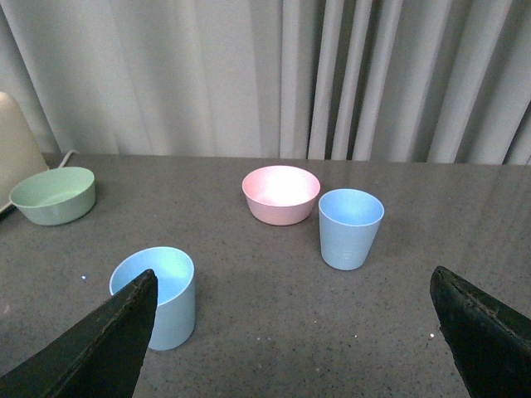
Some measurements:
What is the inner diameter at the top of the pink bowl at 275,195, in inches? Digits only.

4.4

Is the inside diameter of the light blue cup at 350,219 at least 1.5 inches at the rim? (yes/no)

yes

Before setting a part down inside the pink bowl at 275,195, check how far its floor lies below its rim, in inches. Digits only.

1.7

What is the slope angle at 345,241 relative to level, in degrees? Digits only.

80

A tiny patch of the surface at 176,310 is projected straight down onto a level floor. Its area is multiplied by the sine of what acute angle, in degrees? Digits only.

5

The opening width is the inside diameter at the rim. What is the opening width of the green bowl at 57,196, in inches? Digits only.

4.5

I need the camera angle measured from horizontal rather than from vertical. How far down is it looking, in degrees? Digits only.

32

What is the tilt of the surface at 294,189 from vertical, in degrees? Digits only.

37

